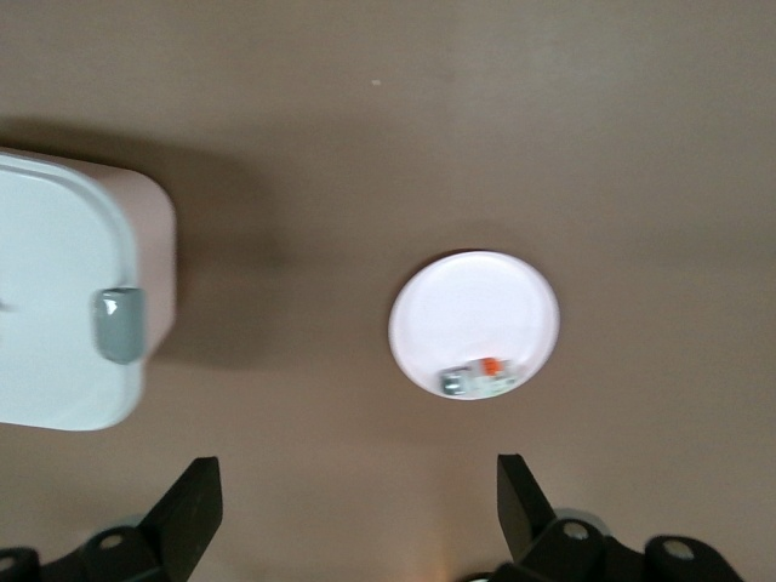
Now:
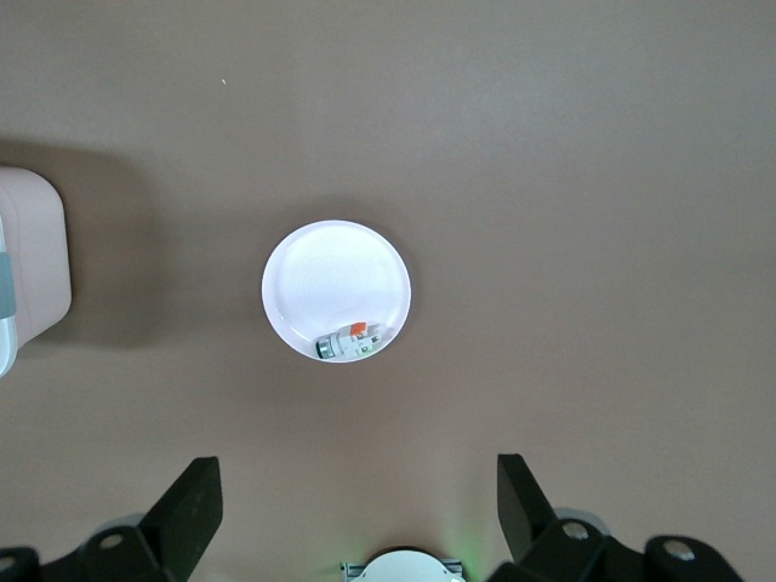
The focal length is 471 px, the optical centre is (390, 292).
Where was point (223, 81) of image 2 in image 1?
[375, 82]
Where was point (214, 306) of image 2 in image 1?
[330, 330]
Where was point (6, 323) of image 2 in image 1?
[137, 367]
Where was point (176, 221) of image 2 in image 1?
[299, 237]
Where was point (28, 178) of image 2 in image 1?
[143, 185]
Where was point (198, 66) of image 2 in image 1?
[347, 61]
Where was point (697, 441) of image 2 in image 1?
out of view
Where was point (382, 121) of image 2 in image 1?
[554, 143]
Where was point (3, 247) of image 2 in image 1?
[137, 282]
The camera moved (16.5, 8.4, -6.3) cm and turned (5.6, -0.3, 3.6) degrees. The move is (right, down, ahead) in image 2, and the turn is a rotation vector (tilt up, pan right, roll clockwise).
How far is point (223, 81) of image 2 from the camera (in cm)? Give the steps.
Match in image 1: (375, 82)
Lens distortion: small
With the camera's turn undone = (375, 82) rotated by (-5.6, 0.3, -3.6) degrees = (367, 136)
Parallax in x = 367 - 223 = 144 px
Pixels from centre = 367 - 390 = -23 px
Depth = (focal length × move right - pixels from centre × move ahead) / parallax = (471 × 16.5 - (-23) × (-6.3)) / 144 = (7771.5 - 144.9) / 144 = 7626.6 / 144 = 53.0 cm
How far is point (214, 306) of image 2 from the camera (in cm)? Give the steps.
Match in image 1: (330, 330)
Lens distortion: small
With the camera's turn undone = (330, 330) rotated by (-5.6, 0.3, -3.6) degrees = (336, 380)
Parallax in x = 336 - 214 = 122 px
Pixels from centre = 336 - 390 = -54 px
Depth = (focal length × move right - pixels from centre × move ahead) / parallax = (471 × 16.5 - (-54) × (-6.3)) / 122 = (7771.5 - 340.2) / 122 = 7431.3 / 122 = 60.9 cm
